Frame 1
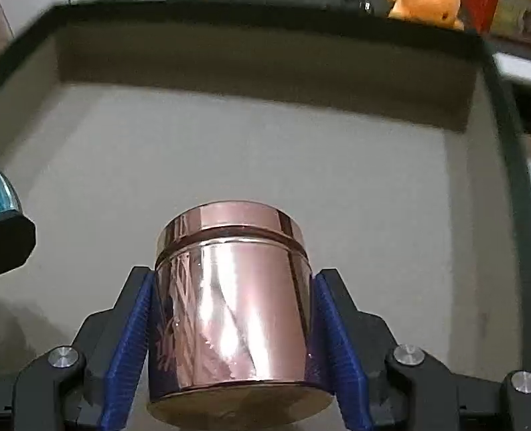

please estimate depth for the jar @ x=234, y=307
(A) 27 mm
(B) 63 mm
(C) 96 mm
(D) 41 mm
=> C
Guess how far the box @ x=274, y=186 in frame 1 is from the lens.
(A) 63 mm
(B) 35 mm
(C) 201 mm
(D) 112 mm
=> C
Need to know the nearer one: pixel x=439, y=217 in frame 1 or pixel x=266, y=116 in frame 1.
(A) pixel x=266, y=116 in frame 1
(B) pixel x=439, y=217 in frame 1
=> B
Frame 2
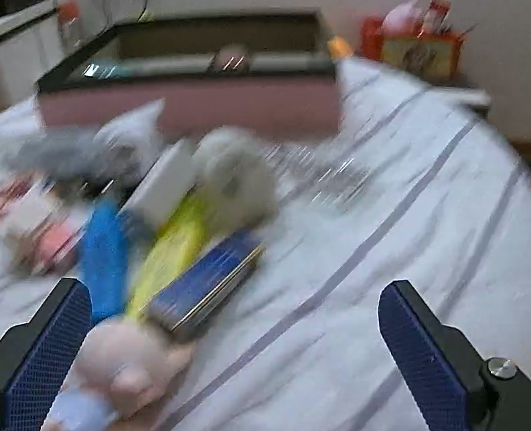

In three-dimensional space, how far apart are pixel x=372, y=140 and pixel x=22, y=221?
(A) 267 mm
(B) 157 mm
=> A
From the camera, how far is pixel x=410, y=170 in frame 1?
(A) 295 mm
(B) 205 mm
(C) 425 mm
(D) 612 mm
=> B
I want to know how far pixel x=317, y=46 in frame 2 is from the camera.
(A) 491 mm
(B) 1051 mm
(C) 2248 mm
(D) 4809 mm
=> A
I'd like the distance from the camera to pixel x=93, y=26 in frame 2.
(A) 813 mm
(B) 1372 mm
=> B
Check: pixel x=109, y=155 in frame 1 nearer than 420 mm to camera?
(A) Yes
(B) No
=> A
